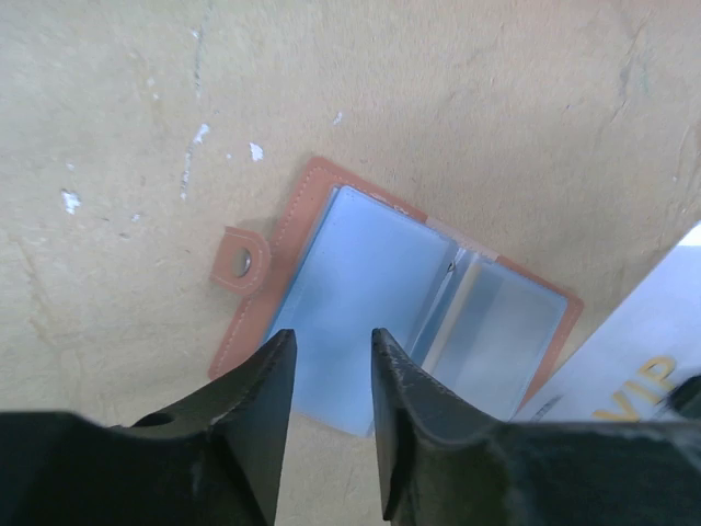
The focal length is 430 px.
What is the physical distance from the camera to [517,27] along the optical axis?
0.194 m

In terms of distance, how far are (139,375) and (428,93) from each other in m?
0.171

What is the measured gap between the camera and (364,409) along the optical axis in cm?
18.7

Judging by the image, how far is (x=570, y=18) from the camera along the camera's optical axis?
0.658 feet

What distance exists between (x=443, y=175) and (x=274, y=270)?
87 millimetres

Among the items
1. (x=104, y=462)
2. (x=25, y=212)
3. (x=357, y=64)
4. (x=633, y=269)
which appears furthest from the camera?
(x=633, y=269)

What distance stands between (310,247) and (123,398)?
98 millimetres

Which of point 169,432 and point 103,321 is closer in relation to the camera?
point 169,432

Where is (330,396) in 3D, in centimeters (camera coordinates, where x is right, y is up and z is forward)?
(-1.1, -5.5, 18.2)

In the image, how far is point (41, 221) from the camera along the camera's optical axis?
0.155 metres

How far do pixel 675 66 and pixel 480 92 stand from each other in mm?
117

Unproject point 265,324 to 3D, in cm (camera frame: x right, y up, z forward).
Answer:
(-3.9, -2.5, 18.3)

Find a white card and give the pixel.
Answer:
(645, 363)

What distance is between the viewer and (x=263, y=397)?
0.089m

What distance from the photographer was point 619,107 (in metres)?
0.216

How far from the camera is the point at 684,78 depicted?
22.4cm

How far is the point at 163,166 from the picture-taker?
0.164 meters

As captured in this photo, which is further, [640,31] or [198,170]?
[640,31]
